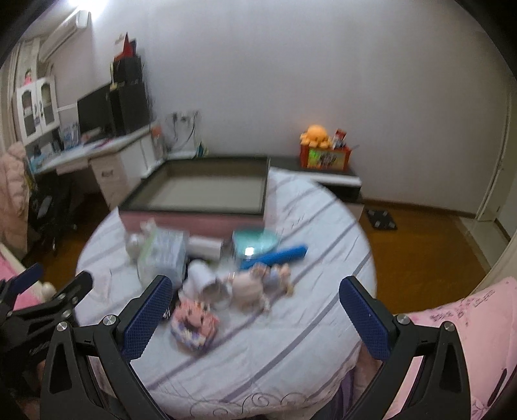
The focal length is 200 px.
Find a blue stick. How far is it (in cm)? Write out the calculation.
Position in the image: (275, 257)
Endpoints: (239, 266), (307, 250)
Span in pixels = √((307 - 239)² + (266 - 250)²) = 70 px
Physical span ≈ 10.2 cm
Distance from the camera = focal length · physical span / span in pixels = 200 · 10.2 / 70 = 29.1 cm
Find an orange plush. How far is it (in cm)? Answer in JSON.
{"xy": [315, 136], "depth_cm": 113.2}
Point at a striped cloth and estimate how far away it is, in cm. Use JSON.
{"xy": [291, 326], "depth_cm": 21.0}
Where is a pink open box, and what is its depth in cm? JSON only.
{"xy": [207, 194], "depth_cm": 43.5}
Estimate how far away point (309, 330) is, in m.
0.20
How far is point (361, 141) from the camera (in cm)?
127.8
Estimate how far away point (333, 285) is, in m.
0.25
